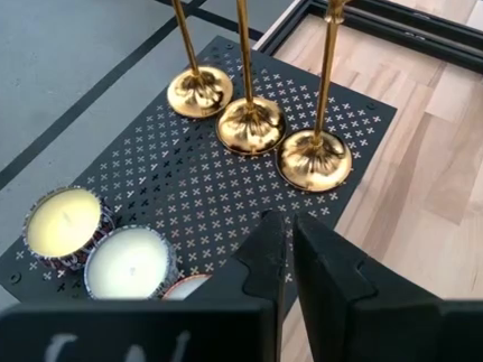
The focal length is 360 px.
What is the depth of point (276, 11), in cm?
195.1
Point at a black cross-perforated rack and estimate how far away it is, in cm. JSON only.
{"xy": [188, 189], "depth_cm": 31.8}
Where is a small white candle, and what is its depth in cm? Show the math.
Position in the image: (131, 270)
Edges: (87, 262), (174, 262)
Size in pixels = 174 − 87 = 87 px
True size ≈ 6.2 cm
Depth = focal length × true size ÷ size in pixels = 360 × 6.2 ÷ 87 = 25.7 cm
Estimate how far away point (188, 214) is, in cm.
30.6
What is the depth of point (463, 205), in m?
0.45
